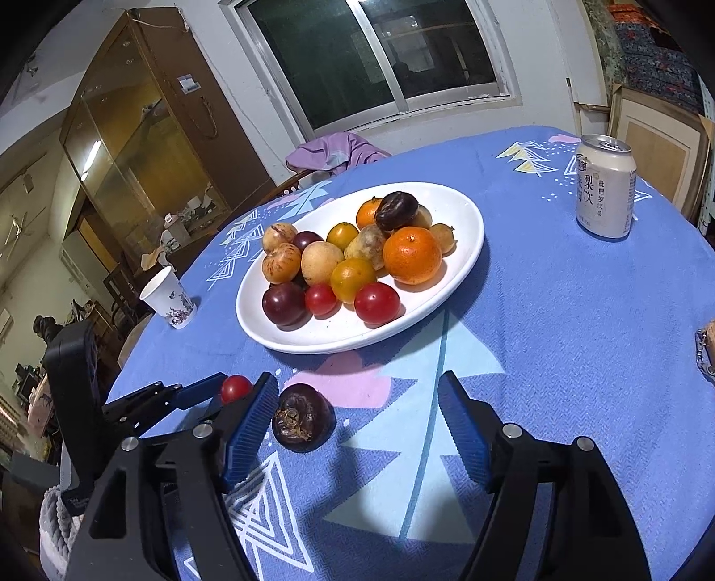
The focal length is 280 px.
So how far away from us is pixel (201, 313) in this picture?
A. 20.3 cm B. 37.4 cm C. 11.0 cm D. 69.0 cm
B.
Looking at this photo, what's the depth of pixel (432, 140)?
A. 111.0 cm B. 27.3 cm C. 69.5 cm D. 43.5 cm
A.
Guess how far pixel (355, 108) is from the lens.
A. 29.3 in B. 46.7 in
B.
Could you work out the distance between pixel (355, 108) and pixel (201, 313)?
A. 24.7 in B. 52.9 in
B.
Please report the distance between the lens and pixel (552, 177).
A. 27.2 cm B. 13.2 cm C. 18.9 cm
A.
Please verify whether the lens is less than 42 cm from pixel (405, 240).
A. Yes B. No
A.
